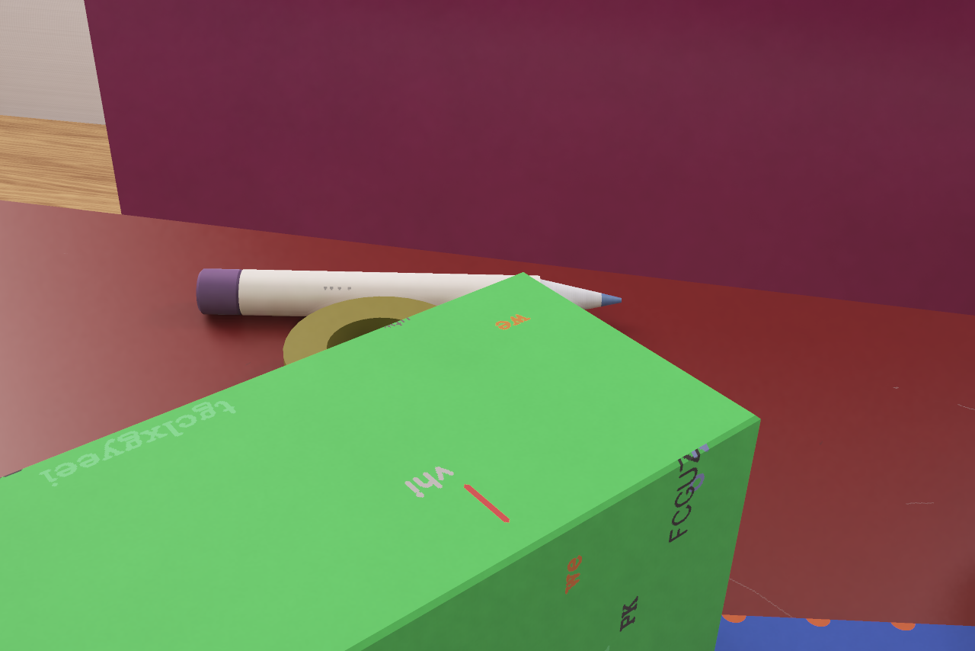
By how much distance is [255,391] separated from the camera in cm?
20.2

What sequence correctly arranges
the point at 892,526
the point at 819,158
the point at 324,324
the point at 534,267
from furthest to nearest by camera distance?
the point at 819,158 → the point at 534,267 → the point at 324,324 → the point at 892,526

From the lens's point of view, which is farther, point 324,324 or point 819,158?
point 819,158

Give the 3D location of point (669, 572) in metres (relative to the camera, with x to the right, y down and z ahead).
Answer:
(0.034, 0.046, 0.203)

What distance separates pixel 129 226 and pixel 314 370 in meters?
0.26

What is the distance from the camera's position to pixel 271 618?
15.6cm

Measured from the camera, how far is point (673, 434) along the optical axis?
0.19 metres

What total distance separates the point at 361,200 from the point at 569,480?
521 millimetres

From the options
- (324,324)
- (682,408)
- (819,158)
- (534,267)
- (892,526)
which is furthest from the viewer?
(819,158)

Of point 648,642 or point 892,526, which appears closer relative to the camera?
point 648,642

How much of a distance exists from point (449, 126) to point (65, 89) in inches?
97.54

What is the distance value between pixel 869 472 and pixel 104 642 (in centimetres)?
23.4

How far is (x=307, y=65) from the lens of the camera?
643 millimetres

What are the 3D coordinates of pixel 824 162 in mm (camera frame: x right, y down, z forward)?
(190, -92, 613)

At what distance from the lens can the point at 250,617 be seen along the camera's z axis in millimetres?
156

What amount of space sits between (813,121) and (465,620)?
1.634 ft

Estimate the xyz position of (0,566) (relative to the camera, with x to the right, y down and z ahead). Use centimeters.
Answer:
(-7.3, 3.6, 16.3)

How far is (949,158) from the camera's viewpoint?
1.961ft

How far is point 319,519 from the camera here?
0.17 meters

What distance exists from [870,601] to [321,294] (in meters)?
0.20

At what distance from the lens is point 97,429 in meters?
0.33

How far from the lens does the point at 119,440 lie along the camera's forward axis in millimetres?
189
